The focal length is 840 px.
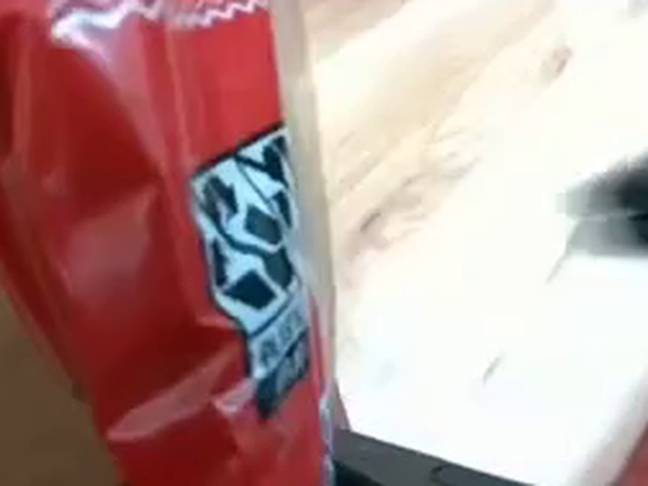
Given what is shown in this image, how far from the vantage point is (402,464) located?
77mm

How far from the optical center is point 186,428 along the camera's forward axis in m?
0.061

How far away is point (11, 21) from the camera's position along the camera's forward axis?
0.054m

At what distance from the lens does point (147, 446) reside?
6.0 cm

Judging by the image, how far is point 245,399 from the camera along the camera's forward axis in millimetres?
63

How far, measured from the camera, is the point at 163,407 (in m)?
0.060

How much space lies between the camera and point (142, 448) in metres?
0.060

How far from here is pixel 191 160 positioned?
0.061 meters
